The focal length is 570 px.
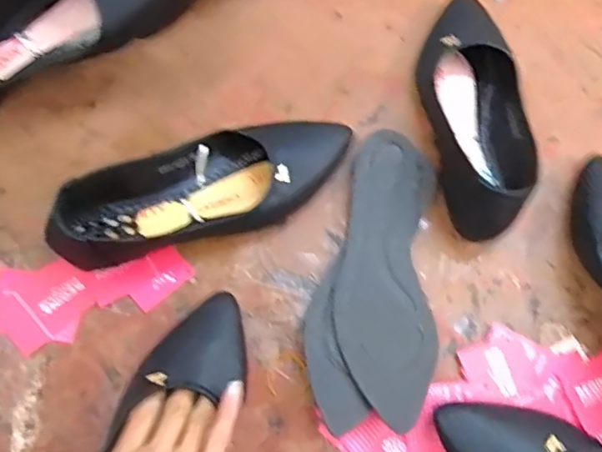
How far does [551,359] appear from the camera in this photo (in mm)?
474

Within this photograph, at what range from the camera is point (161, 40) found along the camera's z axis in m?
0.581

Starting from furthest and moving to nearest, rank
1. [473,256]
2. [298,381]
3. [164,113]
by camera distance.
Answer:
[164,113] → [473,256] → [298,381]

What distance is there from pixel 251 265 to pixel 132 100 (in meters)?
0.207

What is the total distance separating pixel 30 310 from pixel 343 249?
0.865ft

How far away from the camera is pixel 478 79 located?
0.567 m

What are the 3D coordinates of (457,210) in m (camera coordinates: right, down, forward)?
(0.139, -0.014, 0.510)

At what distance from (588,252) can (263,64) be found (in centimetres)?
35.1

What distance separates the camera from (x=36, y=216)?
19.77 inches

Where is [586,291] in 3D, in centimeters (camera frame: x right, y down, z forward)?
(24.9, 5.7, 50.1)

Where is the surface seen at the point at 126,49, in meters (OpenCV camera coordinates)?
(-0.173, -0.174, 0.567)

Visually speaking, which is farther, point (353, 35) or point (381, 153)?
point (353, 35)

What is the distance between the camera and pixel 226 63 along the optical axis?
0.577m

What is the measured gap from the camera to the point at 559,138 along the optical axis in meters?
0.549

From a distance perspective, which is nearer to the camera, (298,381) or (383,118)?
(298,381)

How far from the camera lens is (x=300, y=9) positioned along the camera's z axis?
1.958 feet

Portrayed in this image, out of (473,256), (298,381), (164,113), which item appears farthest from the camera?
(164,113)

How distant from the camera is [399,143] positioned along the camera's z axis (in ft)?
1.732

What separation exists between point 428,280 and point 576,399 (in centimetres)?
14.8

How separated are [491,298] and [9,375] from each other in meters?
0.398

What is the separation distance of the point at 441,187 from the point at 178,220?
0.240 metres

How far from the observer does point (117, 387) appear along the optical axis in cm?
45.4
